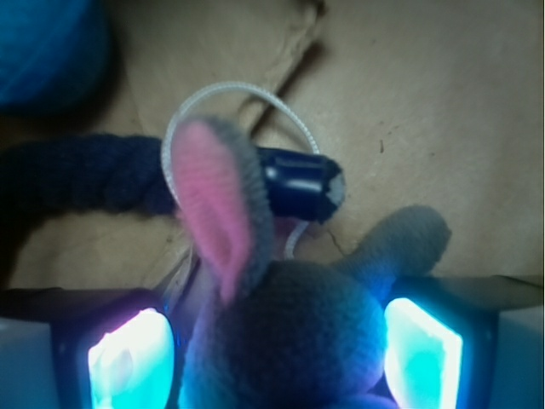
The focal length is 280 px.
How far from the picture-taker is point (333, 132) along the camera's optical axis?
0.067 m

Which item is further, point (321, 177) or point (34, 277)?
point (34, 277)

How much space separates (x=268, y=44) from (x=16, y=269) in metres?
0.095

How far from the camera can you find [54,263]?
0.246ft

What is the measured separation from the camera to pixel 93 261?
0.073 meters

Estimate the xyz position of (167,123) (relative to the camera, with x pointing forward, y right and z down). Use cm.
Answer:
(7.1, -2.4, -2.2)

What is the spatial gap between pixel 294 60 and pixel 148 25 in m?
0.042

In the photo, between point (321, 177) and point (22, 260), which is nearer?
point (321, 177)

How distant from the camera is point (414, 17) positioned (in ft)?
0.209

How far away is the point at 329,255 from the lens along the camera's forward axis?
6.6cm

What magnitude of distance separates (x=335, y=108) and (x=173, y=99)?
41mm

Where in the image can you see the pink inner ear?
[210, 198]

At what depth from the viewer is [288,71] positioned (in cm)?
6.6

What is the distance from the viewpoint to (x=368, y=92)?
2.58 inches

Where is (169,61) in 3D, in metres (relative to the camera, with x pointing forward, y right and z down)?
(0.072, -0.024, -0.039)

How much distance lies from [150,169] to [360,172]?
0.153 ft

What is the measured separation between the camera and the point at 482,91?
0.061 meters
